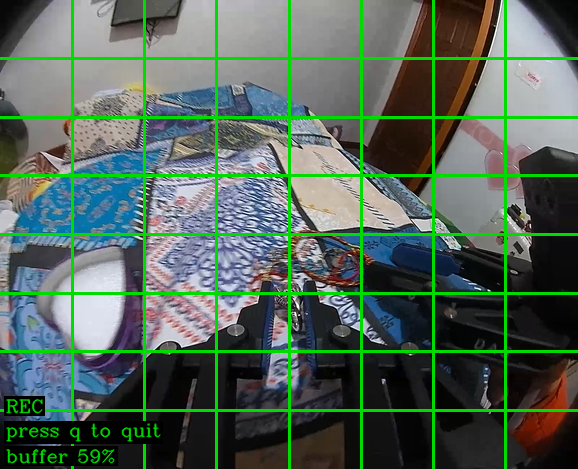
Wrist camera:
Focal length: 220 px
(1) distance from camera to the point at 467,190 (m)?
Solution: 0.842
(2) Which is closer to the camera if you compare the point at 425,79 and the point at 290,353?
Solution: point at 290,353
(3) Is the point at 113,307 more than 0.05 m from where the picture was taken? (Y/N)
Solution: Y
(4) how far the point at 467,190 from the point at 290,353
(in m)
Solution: 1.192
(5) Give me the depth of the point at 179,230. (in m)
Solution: 0.206
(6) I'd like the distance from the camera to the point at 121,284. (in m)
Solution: 0.125
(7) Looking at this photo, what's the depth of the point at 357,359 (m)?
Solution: 0.061
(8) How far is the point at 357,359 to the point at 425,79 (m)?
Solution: 2.093
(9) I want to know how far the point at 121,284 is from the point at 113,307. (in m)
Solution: 0.020
